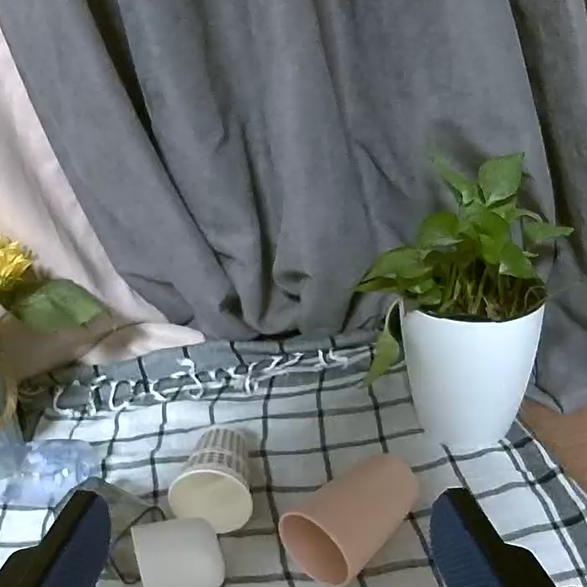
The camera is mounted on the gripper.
[request] In this photo, which edge of the pink cup near [344, 524] faces toward the paper cup near [212, 489]: right or left?
[reply] left
[request] Drawing a vertical divider line midway between the pink cup near [344, 524] and the paper cup near [212, 489], which side of it is the paper cup near [212, 489] on, right or left?
[reply] left
[request] To look directly at the white plant pot near [470, 371], should a person sharing the camera's viewpoint turn right or left?
[reply] right
